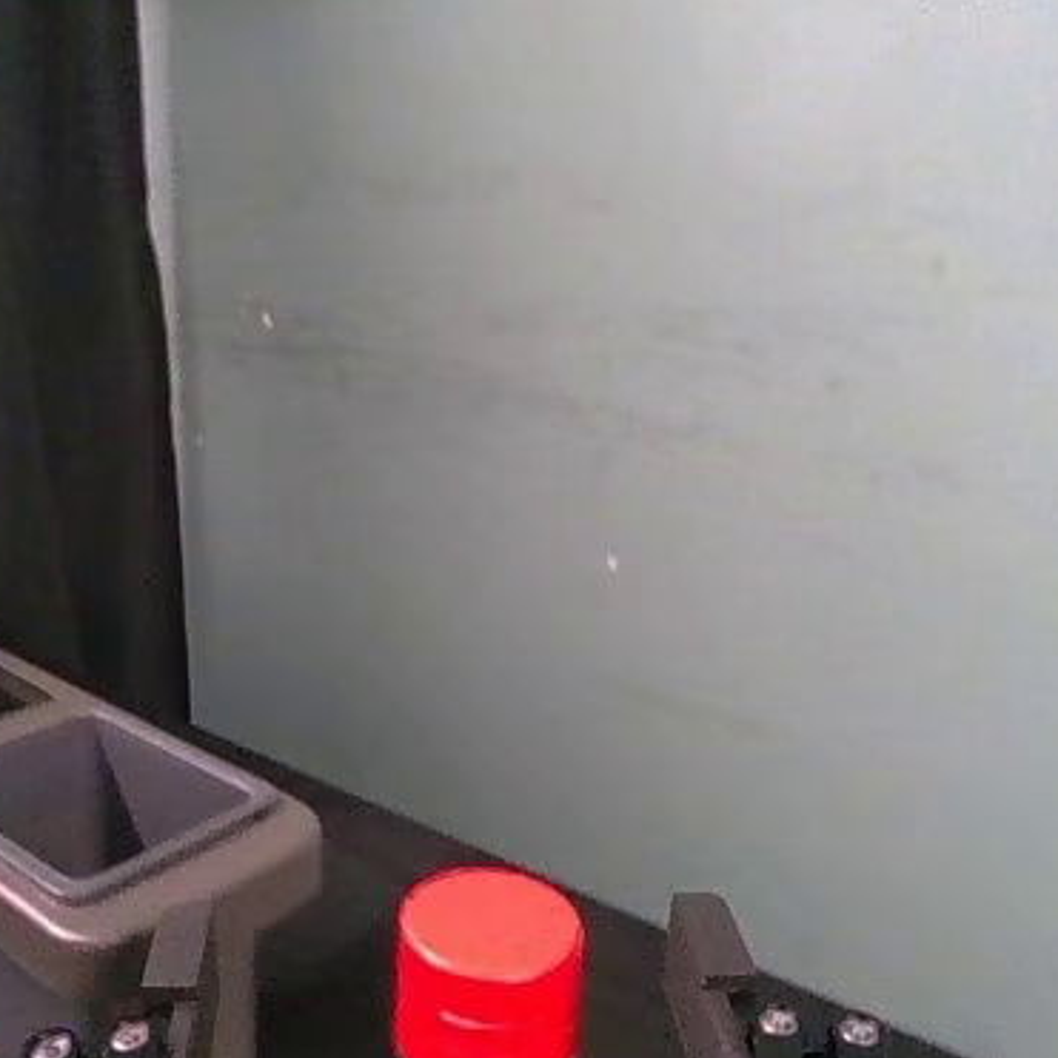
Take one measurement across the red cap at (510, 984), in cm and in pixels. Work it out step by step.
Real size: about 2.8 cm
Edge pixels: (394, 978), (579, 988)
Size in the image = sqrt((579 - 394)^2 + (988 - 978)^2) = 185 px
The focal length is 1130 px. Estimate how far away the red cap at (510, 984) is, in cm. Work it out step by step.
Depth = focal length * real size / size in the image = 1130 * 2.8 / 185 = 17.1 cm
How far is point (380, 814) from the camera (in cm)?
54.5
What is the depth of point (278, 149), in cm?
87.4
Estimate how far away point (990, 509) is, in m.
0.613
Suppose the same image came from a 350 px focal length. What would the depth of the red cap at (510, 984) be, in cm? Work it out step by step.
Depth = focal length * real size / size in the image = 350 * 2.8 / 185 = 5.3 cm
